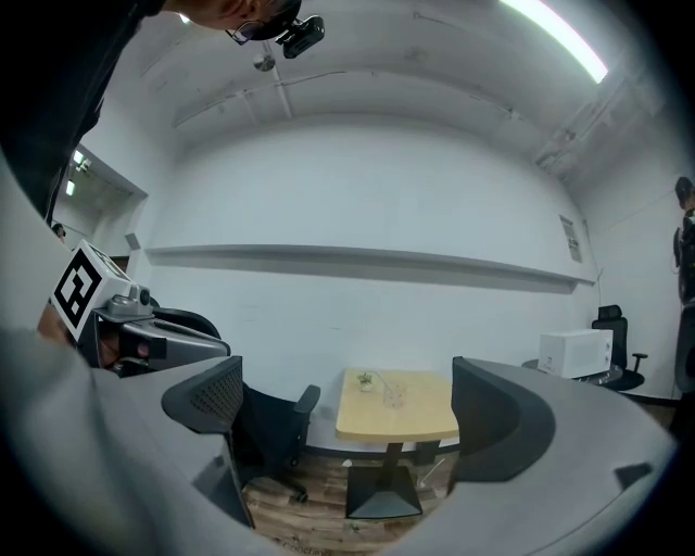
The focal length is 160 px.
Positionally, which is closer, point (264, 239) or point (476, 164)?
point (264, 239)

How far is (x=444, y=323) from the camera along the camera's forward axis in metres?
1.01

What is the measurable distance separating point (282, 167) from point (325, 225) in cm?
66.2

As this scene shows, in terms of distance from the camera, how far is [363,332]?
1023 millimetres

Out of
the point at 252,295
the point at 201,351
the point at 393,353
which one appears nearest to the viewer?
the point at 201,351

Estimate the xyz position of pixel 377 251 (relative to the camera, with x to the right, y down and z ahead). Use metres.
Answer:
(0.181, -0.164, 1.006)

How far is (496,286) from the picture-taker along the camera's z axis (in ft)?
3.39

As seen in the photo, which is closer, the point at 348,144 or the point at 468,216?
the point at 468,216

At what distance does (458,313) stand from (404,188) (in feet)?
3.17

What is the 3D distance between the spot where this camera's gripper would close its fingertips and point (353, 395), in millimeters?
689

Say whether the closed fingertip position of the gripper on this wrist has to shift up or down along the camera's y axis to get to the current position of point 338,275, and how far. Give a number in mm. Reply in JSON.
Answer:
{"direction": "up", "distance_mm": 69}

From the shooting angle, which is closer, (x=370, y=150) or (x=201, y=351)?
(x=201, y=351)

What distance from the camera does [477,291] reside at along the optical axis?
103.7 cm

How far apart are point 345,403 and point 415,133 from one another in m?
2.08

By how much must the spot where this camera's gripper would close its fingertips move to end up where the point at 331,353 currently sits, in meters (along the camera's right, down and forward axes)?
(-0.100, 0.438, 0.896)

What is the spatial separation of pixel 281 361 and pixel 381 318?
0.73m

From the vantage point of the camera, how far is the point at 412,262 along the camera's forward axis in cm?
110.6

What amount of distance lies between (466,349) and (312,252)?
1.28 metres

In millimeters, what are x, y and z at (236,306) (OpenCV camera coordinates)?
(-843, 219, 1086)

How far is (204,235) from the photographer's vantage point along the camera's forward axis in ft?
3.42

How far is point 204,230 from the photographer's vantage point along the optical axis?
1.05 m

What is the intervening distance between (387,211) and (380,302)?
0.60m

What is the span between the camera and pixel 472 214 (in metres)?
1.01

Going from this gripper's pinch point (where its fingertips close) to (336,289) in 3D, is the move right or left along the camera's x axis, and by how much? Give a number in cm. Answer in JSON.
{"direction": "left", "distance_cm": 7.4}

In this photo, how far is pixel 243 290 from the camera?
1.11 m

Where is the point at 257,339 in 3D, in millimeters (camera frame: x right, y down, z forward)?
(-637, 436, 1034)

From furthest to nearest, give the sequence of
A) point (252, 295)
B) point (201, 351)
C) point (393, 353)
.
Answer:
point (252, 295) → point (393, 353) → point (201, 351)
